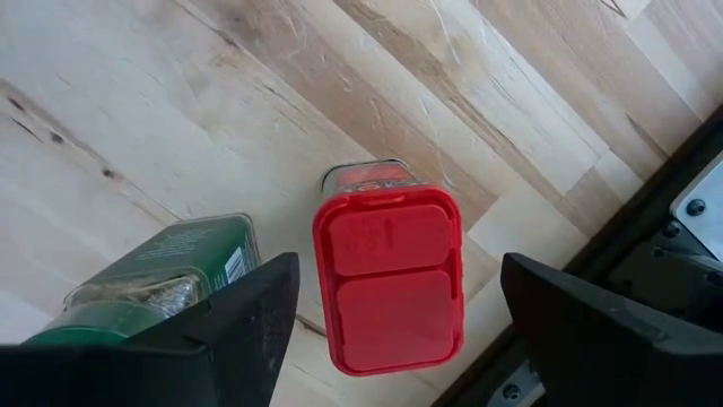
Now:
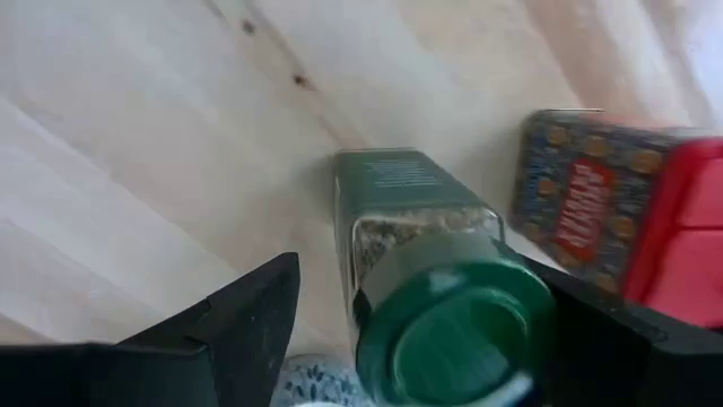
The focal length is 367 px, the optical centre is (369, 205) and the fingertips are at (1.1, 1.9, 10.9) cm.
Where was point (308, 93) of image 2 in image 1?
[118, 182]
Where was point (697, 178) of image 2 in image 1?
[330, 232]
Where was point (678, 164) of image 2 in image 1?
[318, 221]
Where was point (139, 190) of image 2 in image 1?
out of view
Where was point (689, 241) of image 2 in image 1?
[347, 290]
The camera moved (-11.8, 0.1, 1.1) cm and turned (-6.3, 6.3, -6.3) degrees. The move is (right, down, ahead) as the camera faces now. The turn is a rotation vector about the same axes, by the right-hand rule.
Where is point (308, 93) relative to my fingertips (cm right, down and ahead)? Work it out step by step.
Same point in image 1: (118, 182)
Lens distortion: small
Without the rotation = (118, 182) rotated by (6.3, -6.3, 6.3) degrees = (55, 104)
Shift in x = 55 − 308 = -253 px
Pixels from centre = 55 − 369 = -314 px
Depth = (focal length × move right − pixels from centre × move ahead) ÷ shift = (367 × (-11.8) − (-314) × 1.1) ÷ (-253) = (-4330.6 − (-345.4)) ÷ (-253) = -3985.2 ÷ (-253) = 15.8 cm
Right of the camera = (x − centre x) × depth ÷ focal length = (308 − 369) × 15.8 ÷ 367 = -2.6 cm
Down from the camera = (y − centre y) × depth ÷ focal length = (93 − 205) × 15.8 ÷ 367 = -4.8 cm
From the fingertips = (right, down, depth) − fingertips = (-2.6, -4.8, 15.8) − (1.1, 1.9, 10.9) = (-3.7, -6.7, 4.9) cm
Between the fingers? no
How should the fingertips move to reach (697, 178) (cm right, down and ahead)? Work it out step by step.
Same point in image 1: (330, 232)
Lens distortion: small
Without the rotation = (330, 232) rotated by (6.3, -6.3, 6.3) degrees = (288, 185)
Shift in x = 288 − 697 = -409 px
Pixels from centre = 288 − 369 = -81 px
Depth = (focal length × move right − pixels from centre × move ahead) ÷ shift = (367 × (-11.8) − (-81) × 1.1) ÷ (-409) = (-4330.6 − (-89.1)) ÷ (-409) = -4241.5 ÷ (-409) = 10.4 cm
Right of the camera = (x − centre x) × depth ÷ focal length = (697 − 369) × 10.4 ÷ 367 = 9.3 cm
Down from the camera = (y − centre y) × depth ÷ focal length = (178 − 205) × 10.4 ÷ 367 = -0.8 cm
From the fingertips = (right, down, depth) − fingertips = (9.3, -0.8, 10.4) − (1.1, 1.9, 10.9) = (8.2, -2.7, -0.5) cm
Between the fingers? no
